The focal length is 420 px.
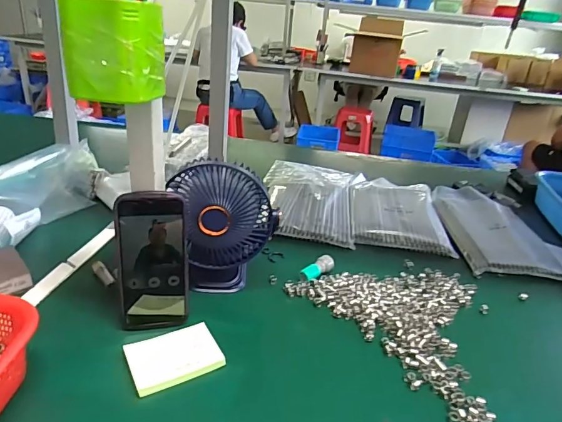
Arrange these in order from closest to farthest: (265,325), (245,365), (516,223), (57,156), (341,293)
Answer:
(245,365) < (265,325) < (341,293) < (57,156) < (516,223)

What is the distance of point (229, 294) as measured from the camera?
597mm

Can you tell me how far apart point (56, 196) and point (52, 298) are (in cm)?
32.0

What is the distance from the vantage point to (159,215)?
1.564ft

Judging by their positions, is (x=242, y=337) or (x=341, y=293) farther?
(x=341, y=293)

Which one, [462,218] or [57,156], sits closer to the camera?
[57,156]

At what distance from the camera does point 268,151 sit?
1232mm

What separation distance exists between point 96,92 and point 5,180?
514 millimetres

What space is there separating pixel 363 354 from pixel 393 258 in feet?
0.820

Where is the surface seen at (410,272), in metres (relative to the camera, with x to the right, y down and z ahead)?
(0.212, 0.100, 0.685)

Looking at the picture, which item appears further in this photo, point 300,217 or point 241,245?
point 300,217

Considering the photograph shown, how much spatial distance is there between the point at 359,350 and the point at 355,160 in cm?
75.8

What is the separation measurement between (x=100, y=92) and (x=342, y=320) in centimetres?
39.9

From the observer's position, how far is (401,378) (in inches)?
18.98

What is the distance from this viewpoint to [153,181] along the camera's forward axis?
1.546 ft

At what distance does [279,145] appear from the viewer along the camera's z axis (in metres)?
1.255

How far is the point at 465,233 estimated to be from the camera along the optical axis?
0.804m

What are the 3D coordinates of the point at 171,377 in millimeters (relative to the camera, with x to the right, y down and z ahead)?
(-116, 177, 444)

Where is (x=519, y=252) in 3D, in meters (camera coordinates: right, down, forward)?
(0.418, 0.072, 0.734)

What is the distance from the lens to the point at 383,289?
627 millimetres

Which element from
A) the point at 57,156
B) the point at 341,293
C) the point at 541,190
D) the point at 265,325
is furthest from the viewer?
the point at 541,190

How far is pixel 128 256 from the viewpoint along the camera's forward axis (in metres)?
0.480

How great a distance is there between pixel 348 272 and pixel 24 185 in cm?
60.9
